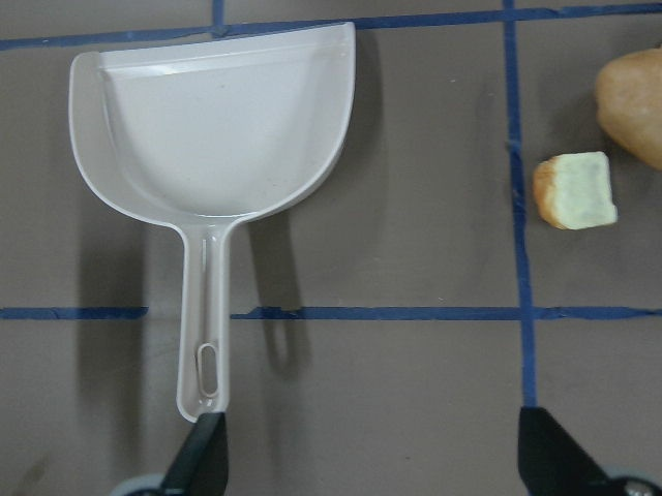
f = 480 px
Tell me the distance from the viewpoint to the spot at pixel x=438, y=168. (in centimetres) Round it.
34 cm
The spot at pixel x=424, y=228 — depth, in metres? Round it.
0.34 m
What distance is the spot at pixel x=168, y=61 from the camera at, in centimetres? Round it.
37 cm
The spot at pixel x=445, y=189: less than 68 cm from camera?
yes
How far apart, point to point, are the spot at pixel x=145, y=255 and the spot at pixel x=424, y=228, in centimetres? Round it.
21 cm
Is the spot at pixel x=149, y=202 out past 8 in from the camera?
yes
